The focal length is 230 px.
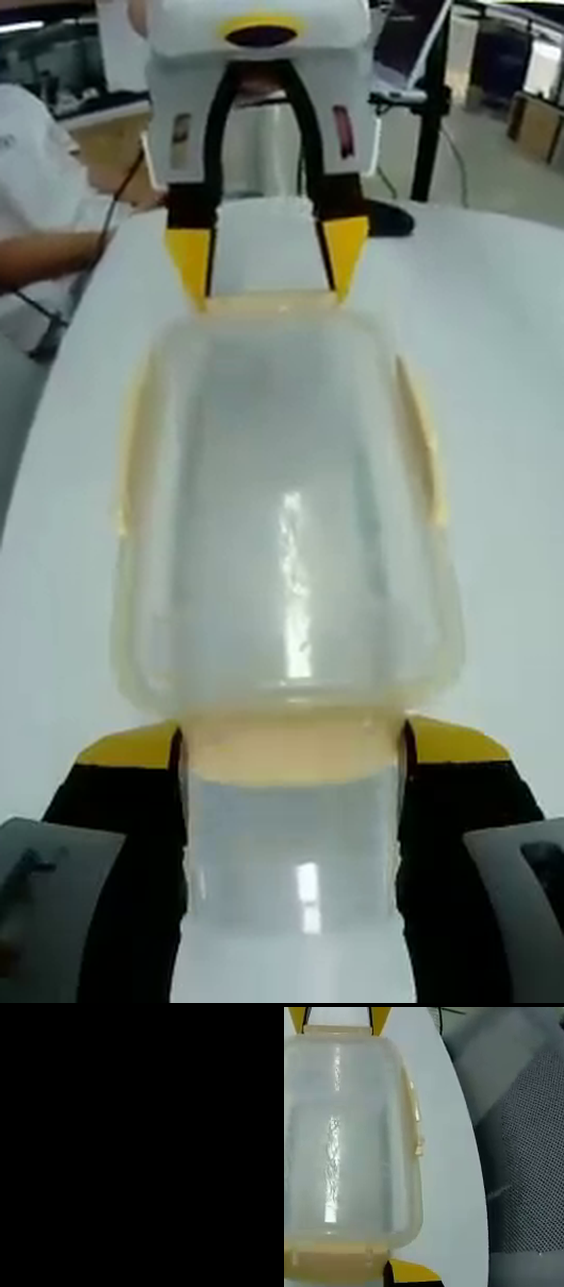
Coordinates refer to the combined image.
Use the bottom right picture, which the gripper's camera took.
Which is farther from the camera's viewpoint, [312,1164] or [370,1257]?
[312,1164]

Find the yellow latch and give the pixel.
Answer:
(332, 1263)

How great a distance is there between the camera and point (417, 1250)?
216 millimetres

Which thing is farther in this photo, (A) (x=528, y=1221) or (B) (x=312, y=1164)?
(A) (x=528, y=1221)

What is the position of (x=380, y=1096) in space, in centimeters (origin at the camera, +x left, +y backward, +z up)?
(4.2, -22.2, 5.2)

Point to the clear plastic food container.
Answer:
(332, 1154)

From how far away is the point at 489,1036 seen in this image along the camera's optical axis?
32.6cm

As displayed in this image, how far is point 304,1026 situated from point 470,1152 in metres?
0.233

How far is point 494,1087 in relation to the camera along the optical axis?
32.8 centimetres

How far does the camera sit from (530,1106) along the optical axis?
28.3 cm

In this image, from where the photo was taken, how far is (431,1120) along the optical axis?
0.936ft

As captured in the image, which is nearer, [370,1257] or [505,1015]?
[370,1257]

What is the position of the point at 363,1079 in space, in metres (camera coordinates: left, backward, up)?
(0.058, -0.216, 0.068)

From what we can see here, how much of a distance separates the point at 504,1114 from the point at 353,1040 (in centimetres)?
22.8

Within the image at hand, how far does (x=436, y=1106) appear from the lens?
29.9cm

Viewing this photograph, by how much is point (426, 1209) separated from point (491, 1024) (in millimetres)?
297

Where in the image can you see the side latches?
[413, 1117]

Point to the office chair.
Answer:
[550,1143]

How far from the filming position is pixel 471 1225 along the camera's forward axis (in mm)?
250

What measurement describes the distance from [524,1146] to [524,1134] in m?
0.015

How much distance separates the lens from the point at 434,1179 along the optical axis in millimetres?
255
